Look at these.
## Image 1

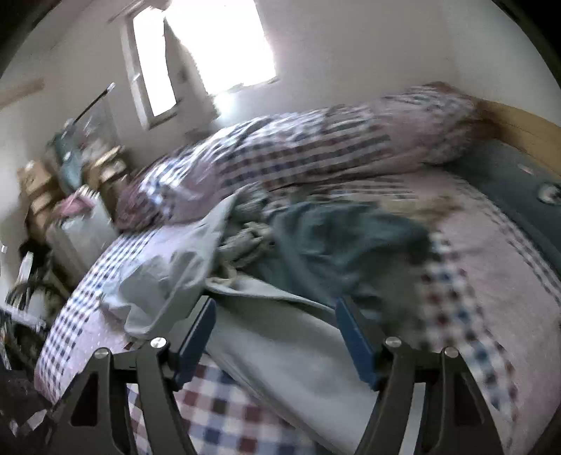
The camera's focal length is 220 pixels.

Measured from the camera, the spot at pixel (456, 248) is 36.9 cm away.
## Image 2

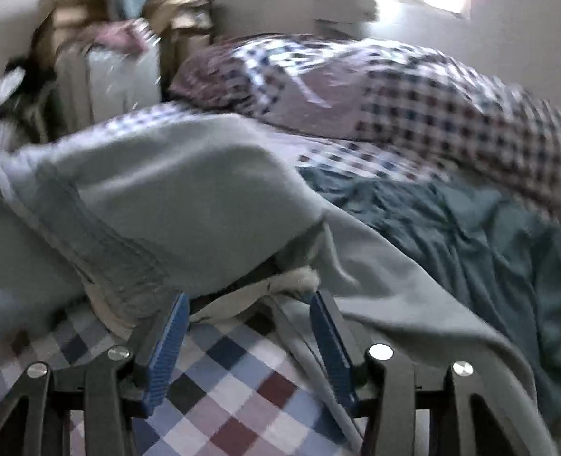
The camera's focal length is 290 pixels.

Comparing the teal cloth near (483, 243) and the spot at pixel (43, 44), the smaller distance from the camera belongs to the teal cloth near (483, 243).
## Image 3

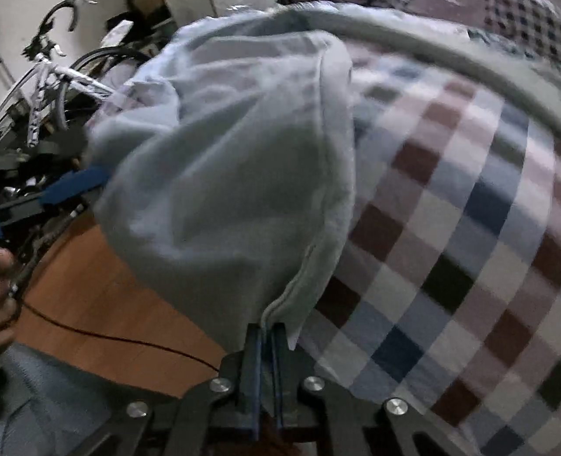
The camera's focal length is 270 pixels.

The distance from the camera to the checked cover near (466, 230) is 10.9 cm.
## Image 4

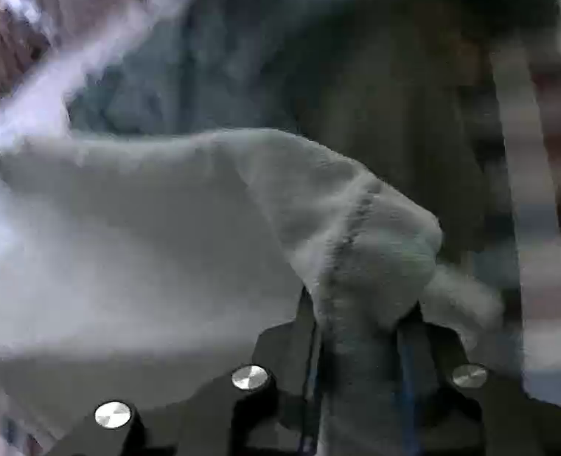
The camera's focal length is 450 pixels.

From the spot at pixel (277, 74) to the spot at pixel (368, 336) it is 20.0 cm.
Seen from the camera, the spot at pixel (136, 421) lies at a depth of 7.6 cm.
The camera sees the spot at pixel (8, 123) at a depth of 80.8 cm.
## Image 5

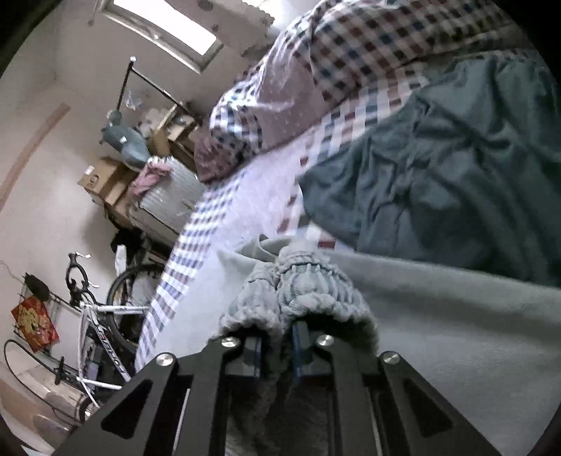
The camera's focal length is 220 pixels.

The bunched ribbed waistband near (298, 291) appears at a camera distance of 10.1 cm.
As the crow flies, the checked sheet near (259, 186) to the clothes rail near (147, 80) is 119.5 cm.
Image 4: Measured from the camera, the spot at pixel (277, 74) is 26.8 cm away.
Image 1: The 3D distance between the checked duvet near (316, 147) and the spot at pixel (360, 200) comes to 25.3 cm.
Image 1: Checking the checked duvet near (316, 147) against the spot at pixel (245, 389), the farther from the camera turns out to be the checked duvet near (316, 147).
